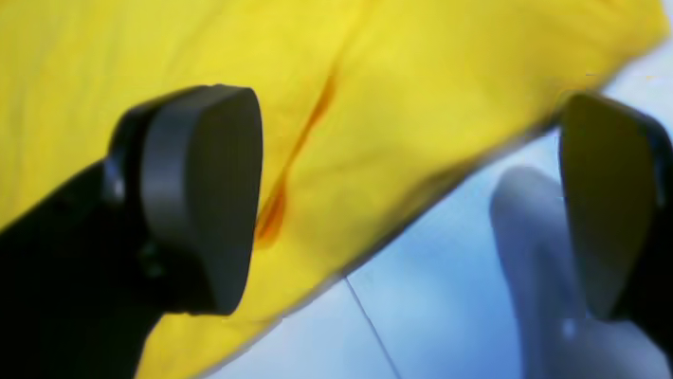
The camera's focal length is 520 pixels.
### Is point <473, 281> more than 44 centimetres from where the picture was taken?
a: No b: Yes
a

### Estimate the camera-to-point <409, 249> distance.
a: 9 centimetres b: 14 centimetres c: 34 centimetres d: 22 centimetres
d

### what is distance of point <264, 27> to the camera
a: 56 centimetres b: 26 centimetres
b

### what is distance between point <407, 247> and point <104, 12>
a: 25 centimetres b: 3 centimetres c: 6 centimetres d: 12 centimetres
a

